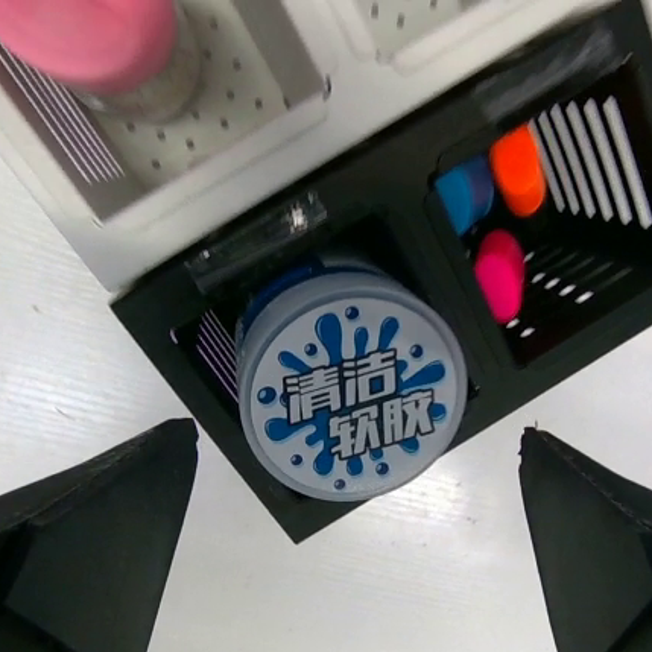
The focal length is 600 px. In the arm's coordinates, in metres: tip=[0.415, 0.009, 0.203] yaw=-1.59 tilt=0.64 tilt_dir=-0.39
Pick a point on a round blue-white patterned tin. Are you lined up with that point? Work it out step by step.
Round blue-white patterned tin: at (350, 368)
Spot straight below the gripper: (340, 412)
Gap right in the picture ≈ 0.004 m
Gap up in the picture ≈ 0.013 m
Picture right, in the arm's axes = (cos(yaw), sin(yaw)) = (cos(-1.59), sin(-1.59)) = (-0.019, -1.000)
Picture up, in the arm's axes = (-sin(yaw), cos(yaw)) = (1.000, -0.019)
Move = gap right · picture right + gap up · picture up = 0.004 · (-0.019, -1.000) + 0.013 · (1.000, -0.019) = (0.013, -0.004) m
New position = tip + move = (0.415, 0.009) + (0.013, -0.004) = (0.428, 0.005) m
Distance to move = √(0.013² + (-0.004)²) = 0.014 m
Lined up (within 0.02 m)? 0.014 < 0.02, so yes
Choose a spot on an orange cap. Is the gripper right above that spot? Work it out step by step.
Orange cap: at (515, 155)
Spot straight below the gripper: (340, 412)
Gap right in the picture ≈ 0.072 m
Gap up in the picture ≈ 0.070 m
Picture right, in the arm's axes = (cos(yaw), sin(yaw)) = (cos(-1.59), sin(-1.59)) = (-0.019, -1.000)
Picture up, in the arm's axes = (-sin(yaw), cos(yaw)) = (1.000, -0.019)
Move = gap right · picture right + gap up · picture up = 0.072 · (-0.019, -1.000) + 0.070 · (1.000, -0.019) = (0.069, -0.073) m
New position = tip + move = (0.415, 0.009) + (0.069, -0.073) = (0.484, -0.064) m
Distance to move = √(0.069² + (-0.073)²) = 0.100 m
Lined up (within 0.02 m)? 0.100 ≥ 0.02, so no
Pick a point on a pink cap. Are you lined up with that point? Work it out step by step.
Pink cap: at (99, 46)
Spot straight below the gripper: (340, 412)
Gap right in the picture ≈ -0.053 m
Gap up in the picture ≈ 0.091 m
Picture right, in the arm's axes = (cos(yaw), sin(yaw)) = (cos(-1.59), sin(-1.59)) = (-0.019, -1.000)
Picture up, in the arm's axes = (-sin(yaw), cos(yaw)) = (1.000, -0.019)
Move = gap right · picture right + gap up · picture up = -0.053 · (-0.019, -1.000) + 0.091 · (1.000, -0.019) = (0.092, 0.051) m
New position = tip + move = (0.415, 0.009) + (0.092, 0.051) = (0.507, 0.060) m
Distance to move = √(0.092² + 0.051²) = 0.105 m
Lined up (within 0.02 m)? 0.105 ≥ 0.02, so no
